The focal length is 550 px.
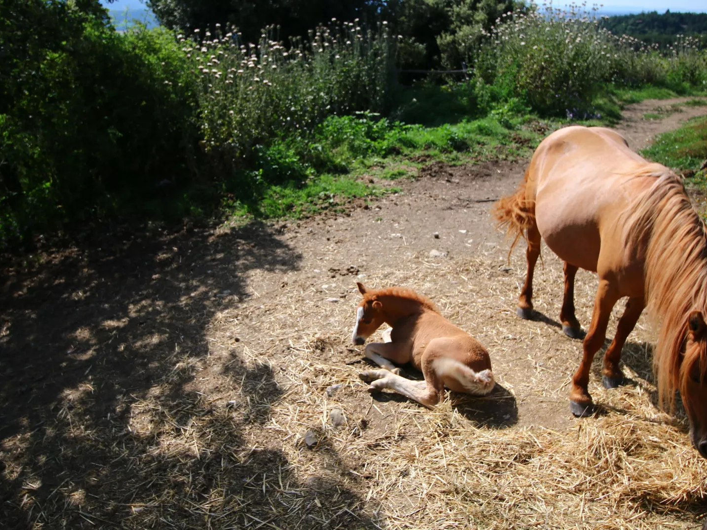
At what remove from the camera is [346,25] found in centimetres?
1331

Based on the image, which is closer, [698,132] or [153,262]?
[153,262]

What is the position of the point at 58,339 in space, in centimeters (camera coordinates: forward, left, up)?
(509, 275, -69)

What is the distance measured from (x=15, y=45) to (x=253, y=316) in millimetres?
3836

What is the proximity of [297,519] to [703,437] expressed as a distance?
217 cm

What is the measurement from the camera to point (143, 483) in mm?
3336

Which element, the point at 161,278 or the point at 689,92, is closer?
the point at 161,278

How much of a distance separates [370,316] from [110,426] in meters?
2.04

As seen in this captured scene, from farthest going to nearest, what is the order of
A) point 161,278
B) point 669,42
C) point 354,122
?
point 669,42 → point 354,122 → point 161,278

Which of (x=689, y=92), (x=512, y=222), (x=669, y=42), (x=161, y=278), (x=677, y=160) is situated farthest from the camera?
(x=669, y=42)

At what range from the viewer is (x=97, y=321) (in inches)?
210

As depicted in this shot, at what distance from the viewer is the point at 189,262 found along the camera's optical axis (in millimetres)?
6392

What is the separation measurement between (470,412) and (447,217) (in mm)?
3823

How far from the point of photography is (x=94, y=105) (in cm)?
730

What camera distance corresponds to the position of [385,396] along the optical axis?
4037 millimetres

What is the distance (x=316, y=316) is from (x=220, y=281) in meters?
1.40

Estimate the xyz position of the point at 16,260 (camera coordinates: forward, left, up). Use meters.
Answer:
(6.80, 4.20, 0.06)

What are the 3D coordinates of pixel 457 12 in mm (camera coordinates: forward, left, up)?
(16853, -3174, 7740)

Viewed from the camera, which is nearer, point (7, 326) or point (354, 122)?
point (7, 326)

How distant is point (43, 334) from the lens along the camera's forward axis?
205 inches

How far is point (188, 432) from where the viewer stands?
371cm

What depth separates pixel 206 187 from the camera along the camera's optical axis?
8.00 meters

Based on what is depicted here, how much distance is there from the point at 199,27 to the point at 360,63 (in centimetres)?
600
